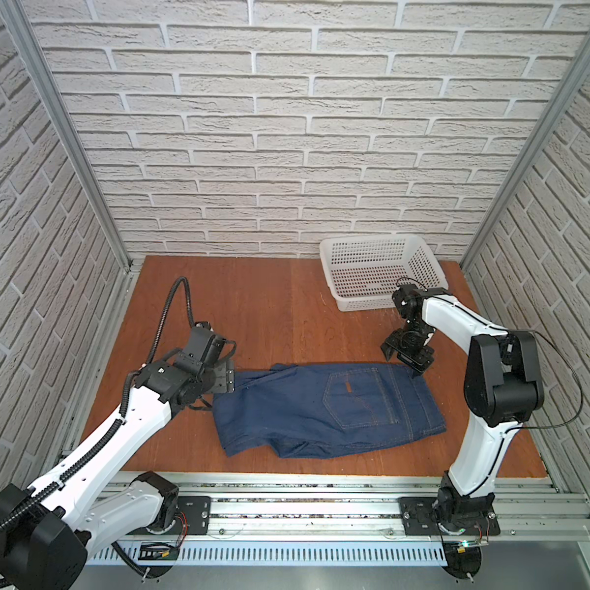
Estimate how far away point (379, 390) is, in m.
0.905
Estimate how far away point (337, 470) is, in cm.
82.1
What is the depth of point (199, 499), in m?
0.770
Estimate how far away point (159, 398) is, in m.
0.520
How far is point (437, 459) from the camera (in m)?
0.843
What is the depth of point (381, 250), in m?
1.224
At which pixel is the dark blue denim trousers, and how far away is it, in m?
(286, 411), 0.879 m
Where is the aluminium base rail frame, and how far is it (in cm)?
(259, 518), 76.6 cm
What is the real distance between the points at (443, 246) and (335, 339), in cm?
54.2
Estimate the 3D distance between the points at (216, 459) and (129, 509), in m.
0.286
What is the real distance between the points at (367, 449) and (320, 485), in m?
0.136
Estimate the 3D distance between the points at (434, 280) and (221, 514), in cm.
86.4
